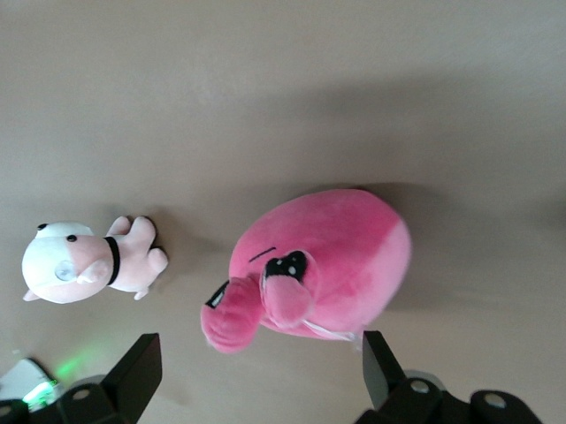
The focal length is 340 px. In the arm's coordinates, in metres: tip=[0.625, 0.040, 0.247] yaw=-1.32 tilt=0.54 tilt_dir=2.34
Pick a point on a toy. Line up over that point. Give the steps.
Toy: pixel (318, 265)
Where the gripper would land: (351, 226)
Error right in the picture ≈ -0.010 m
Error up in the picture ≈ -0.015 m
Picture right, in the arm's axes = (cos(yaw), sin(yaw)) = (cos(-1.32), sin(-1.32)) = (0.248, -0.969)
Picture up, in the arm's axes = (-sin(yaw), cos(yaw)) = (0.969, 0.248)
Move = error right × picture right + error up × picture up = -0.010 × (0.248, -0.969) + (-0.015) × (0.969, 0.248) = (-0.017, 0.006) m
Goal = tip + move = (0.625, 0.040) + (-0.017, 0.006) = (0.608, 0.046) m
Length of the move = √((-0.017)² + 0.006²) = 0.018 m
Lined up already (within 0.02 m)? 0.018 < 0.02, so yes
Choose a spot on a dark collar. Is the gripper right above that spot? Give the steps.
Dark collar: pixel (116, 260)
Where the gripper would land: (351, 226)
Error right in the picture ≈ -0.352 m
Error up in the picture ≈ -0.128 m
Picture right, in the arm's axes = (cos(yaw), sin(yaw)) = (cos(-1.32), sin(-1.32)) = (0.248, -0.969)
Picture up, in the arm's axes = (-sin(yaw), cos(yaw)) = (0.969, 0.248)
Move = error right × picture right + error up × picture up = -0.352 × (0.248, -0.969) + (-0.128) × (0.969, 0.248) = (-0.211, 0.309) m
Goal = tip + move = (0.625, 0.040) + (-0.211, 0.309) = (0.414, 0.349) m
Length of the move = √((-0.211)² + 0.309²) = 0.374 m
Lined up (within 0.02 m)? 0.374 ≥ 0.02, so no
